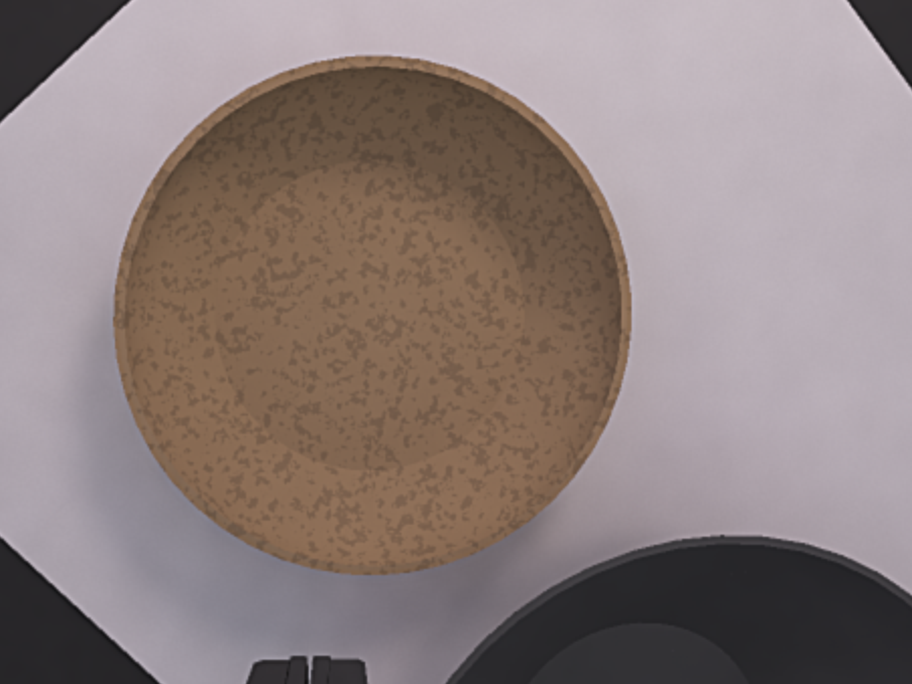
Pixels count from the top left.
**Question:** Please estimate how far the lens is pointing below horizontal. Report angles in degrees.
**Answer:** 77

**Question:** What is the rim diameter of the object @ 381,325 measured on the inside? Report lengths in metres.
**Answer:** 0.130

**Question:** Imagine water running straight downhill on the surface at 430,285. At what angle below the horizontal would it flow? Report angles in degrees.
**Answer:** 0

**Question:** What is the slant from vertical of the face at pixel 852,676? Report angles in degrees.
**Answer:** 44

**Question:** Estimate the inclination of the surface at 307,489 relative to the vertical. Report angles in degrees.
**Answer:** 55

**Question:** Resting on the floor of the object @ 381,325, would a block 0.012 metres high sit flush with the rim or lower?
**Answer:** Yes

